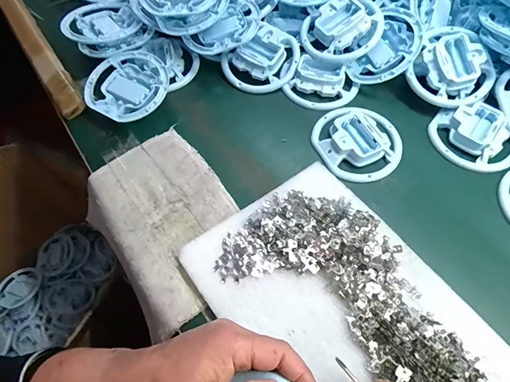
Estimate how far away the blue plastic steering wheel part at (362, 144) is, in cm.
38.9
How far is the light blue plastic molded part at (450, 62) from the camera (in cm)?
40.3
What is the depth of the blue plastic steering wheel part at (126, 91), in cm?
42.6
